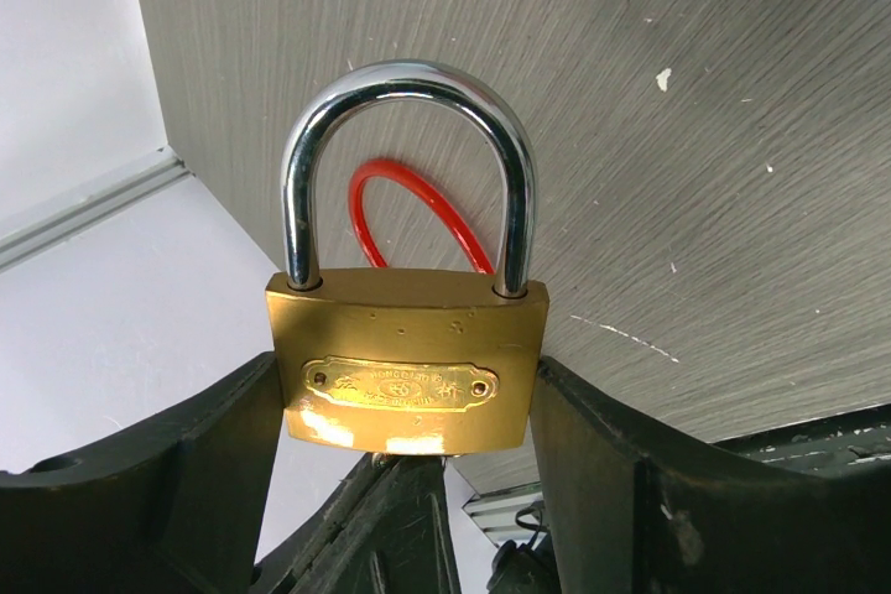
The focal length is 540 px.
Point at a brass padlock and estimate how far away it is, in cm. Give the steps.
Pixel: (408, 345)
Edge pixels: (287, 257), (529, 257)
Span in pixels = 529 - 287 = 242 px
True span ≈ 5.5 cm
Depth = focal length * true span / span in pixels = 540 * 5.5 / 242 = 12.3 cm
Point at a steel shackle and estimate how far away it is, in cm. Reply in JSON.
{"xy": [405, 79], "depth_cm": 10.2}
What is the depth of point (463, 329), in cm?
12.5
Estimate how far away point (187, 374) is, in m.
0.787
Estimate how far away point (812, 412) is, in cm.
29.6
